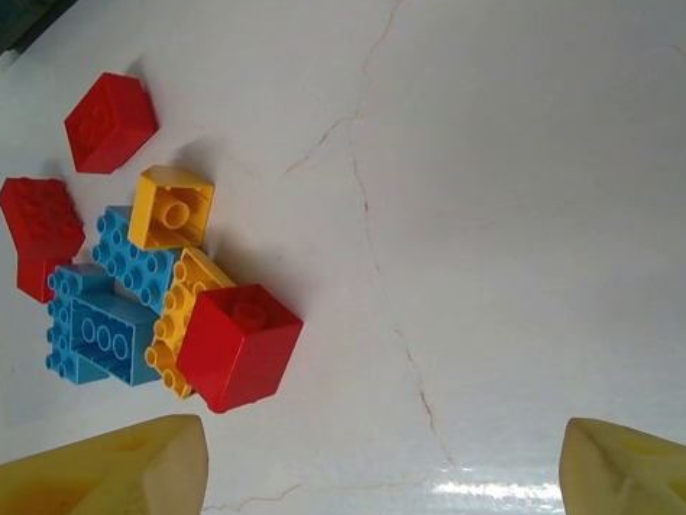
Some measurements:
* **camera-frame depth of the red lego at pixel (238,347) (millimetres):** 216
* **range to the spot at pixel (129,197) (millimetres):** 317
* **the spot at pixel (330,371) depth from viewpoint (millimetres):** 229
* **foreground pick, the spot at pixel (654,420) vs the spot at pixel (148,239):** spot at pixel (654,420)
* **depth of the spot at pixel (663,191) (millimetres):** 147
